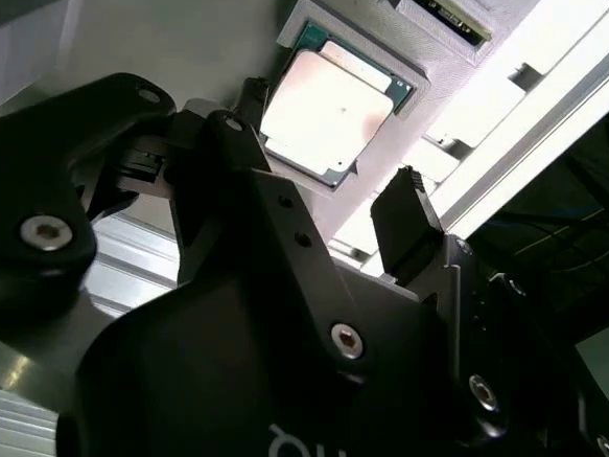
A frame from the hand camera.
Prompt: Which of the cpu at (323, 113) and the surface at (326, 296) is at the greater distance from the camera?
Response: The cpu at (323, 113).

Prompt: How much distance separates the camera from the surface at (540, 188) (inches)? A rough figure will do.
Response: 46 in.

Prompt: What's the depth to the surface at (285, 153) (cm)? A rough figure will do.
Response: 17 cm.

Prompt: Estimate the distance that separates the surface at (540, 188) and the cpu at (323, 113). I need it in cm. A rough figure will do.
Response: 120 cm.

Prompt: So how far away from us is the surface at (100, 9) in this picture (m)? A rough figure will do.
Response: 0.15 m.

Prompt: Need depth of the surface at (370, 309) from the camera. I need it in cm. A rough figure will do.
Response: 9 cm.

